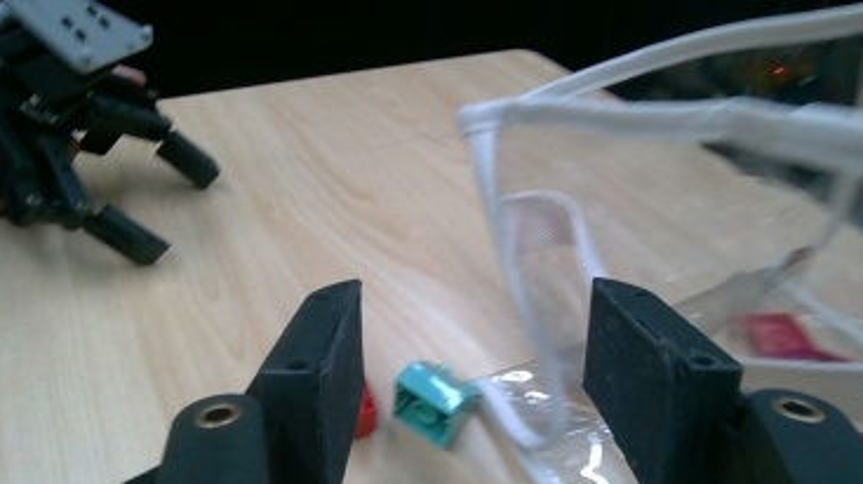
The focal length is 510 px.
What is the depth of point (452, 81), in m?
0.56
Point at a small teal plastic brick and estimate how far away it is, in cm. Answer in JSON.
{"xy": [438, 400], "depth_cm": 22.5}
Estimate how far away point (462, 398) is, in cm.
22.9
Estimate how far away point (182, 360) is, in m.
0.26
